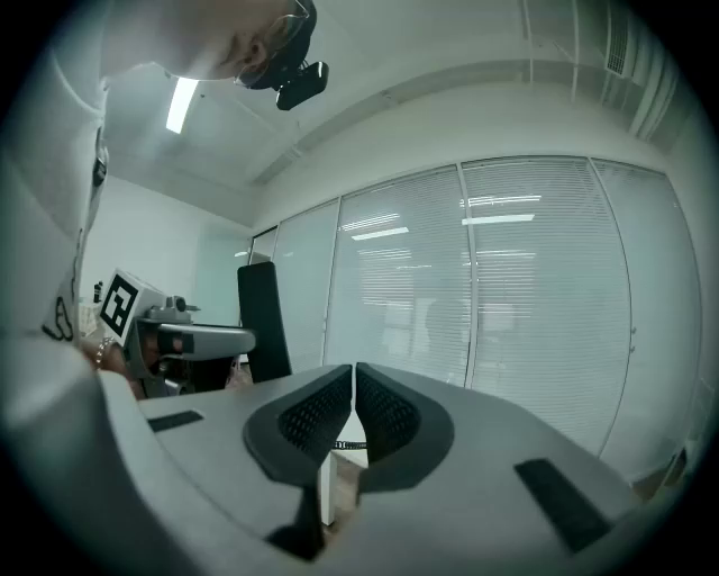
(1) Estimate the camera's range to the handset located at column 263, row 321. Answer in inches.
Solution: Somewhere near 6.9 inches.
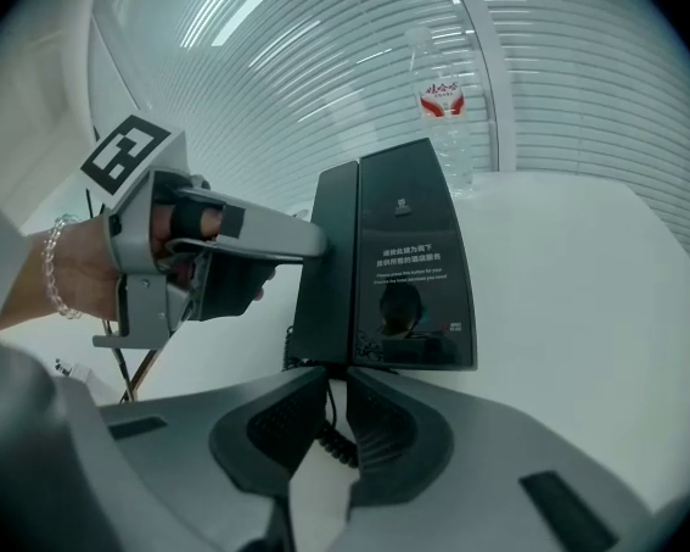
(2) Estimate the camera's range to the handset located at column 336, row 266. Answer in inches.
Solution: Somewhere near 5.3 inches.
